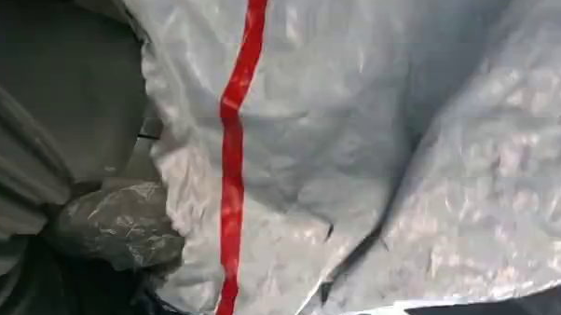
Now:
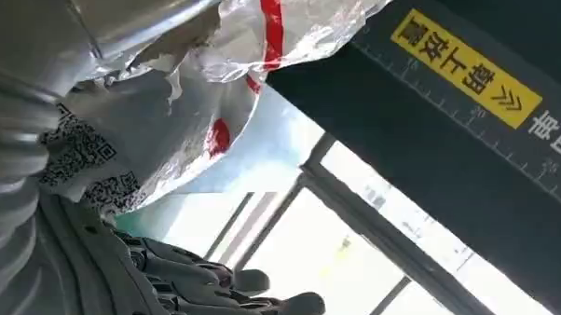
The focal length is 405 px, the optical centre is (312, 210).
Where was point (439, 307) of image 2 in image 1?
out of view
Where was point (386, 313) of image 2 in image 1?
out of view
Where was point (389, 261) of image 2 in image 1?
out of view
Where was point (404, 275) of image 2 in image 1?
out of view
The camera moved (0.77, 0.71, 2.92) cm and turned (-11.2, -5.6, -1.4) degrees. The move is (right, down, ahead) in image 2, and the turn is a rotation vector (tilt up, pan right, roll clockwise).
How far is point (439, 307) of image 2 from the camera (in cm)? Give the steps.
In image 1: out of view, so can't triangulate
Depth by eye ≈ 264.7 cm
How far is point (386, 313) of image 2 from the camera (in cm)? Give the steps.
In image 1: out of view, so can't triangulate
Depth by eye ≈ 275.9 cm
